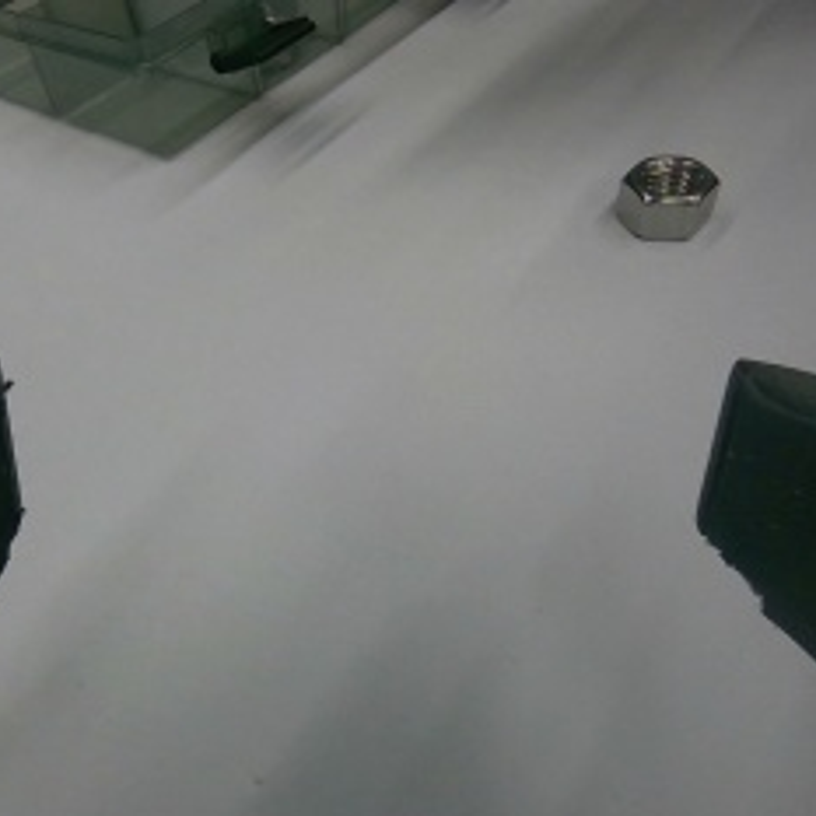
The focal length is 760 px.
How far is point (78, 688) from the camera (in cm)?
14.0
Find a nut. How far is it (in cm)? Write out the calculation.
Location: (667, 187)
Opposite edges: (621, 185), (712, 211)
Apparent size = sqrt((712 - 621)**2 + (211 - 185)**2) = 95 px
Actual size ~ 2.4 cm
Depth = focal length * actual size / apparent size = 760 * 2.4 / 95 = 19.2 cm
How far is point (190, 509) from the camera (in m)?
0.164
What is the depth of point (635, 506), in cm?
14.8
